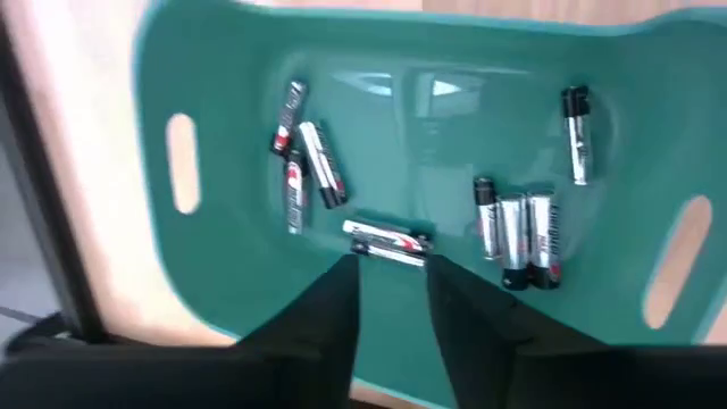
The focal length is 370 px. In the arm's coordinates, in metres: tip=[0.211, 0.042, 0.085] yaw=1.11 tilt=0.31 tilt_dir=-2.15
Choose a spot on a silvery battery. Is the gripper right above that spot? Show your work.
Silvery battery: pixel (541, 199)
Where the gripper would land: (441, 191)
Offset right in the picture ≈ 0.047 m
Offset up in the picture ≈ 0.002 m
Picture right, in the arm's axes = (cos(yaw), sin(yaw)) = (cos(1.11), sin(1.11)) = (0.445, 0.896)
Picture up, in the arm's axes = (-sin(yaw), cos(yaw)) = (-0.896, 0.445)
Move = offset right × picture right + offset up × picture up = 0.047 × (0.445, 0.896) + 0.002 × (-0.896, 0.445) = (0.019, 0.043) m
New position = tip + move = (0.211, 0.042) + (0.019, 0.043) = (0.230, 0.085) m
Length of the move = √(0.019² + 0.043²) = 0.047 m
Lined up (within 0.02 m)? 0.047 ≥ 0.02, so no
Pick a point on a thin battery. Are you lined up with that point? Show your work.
Thin battery: pixel (402, 242)
Where the gripper would land: (441, 191)
Offset right in the picture ≈ -0.019 m
Offset up in the picture ≈ -0.029 m
Picture right, in the arm's axes = (cos(yaw), sin(yaw)) = (cos(1.11), sin(1.11)) = (0.445, 0.896)
Picture up, in the arm's axes = (-sin(yaw), cos(yaw)) = (-0.896, 0.445)
Move = offset right × picture right + offset up × picture up = -0.019 × (0.445, 0.896) + (-0.029) × (-0.896, 0.445) = (0.018, -0.030) m
New position = tip + move = (0.211, 0.042) + (0.018, -0.030) = (0.229, 0.012) m
Length of the move = √(0.018² + (-0.030)²) = 0.035 m
Lined up (within 0.02 m)? 0.035 ≥ 0.02, so no
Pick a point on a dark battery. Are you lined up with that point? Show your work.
Dark battery: pixel (297, 90)
Where the gripper would land: (441, 191)
Offset right in the picture ≈ -0.079 m
Offset up in the picture ≈ 0.052 m
Picture right, in the arm's axes = (cos(yaw), sin(yaw)) = (cos(1.11), sin(1.11)) = (0.445, 0.896)
Picture up, in the arm's axes = (-sin(yaw), cos(yaw)) = (-0.896, 0.445)
Move = offset right × picture right + offset up × picture up = -0.079 × (0.445, 0.896) + 0.052 × (-0.896, 0.445) = (-0.082, -0.048) m
New position = tip + move = (0.211, 0.042) + (-0.082, -0.048) = (0.129, -0.006) m
Length of the move = √((-0.082)² + (-0.048)²) = 0.095 m
Lined up (within 0.02 m)? 0.095 ≥ 0.02, so no
